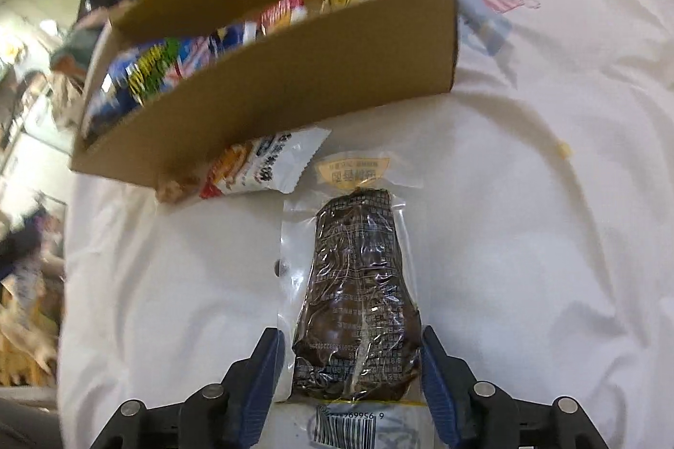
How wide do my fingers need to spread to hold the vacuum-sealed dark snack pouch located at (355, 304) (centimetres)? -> That'd be about 4 centimetres.
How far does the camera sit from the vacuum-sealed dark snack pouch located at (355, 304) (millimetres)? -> 112 millimetres from the camera.
